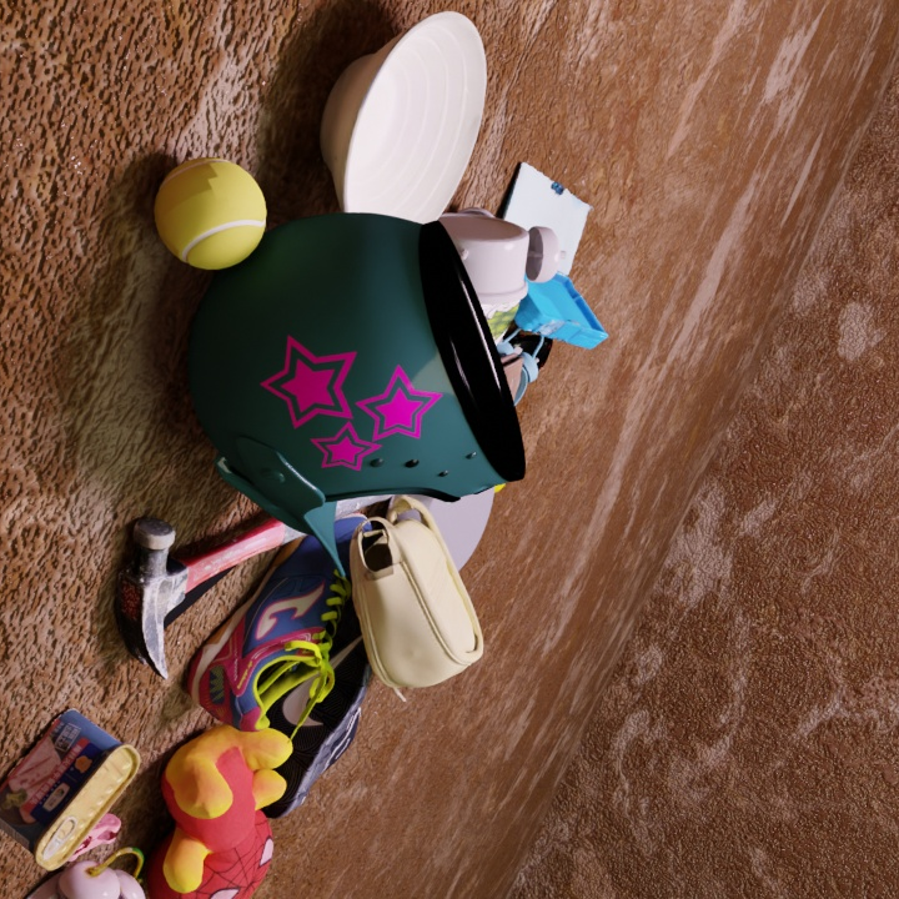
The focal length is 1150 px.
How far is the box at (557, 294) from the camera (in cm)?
122.0
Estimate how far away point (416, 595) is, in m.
1.049
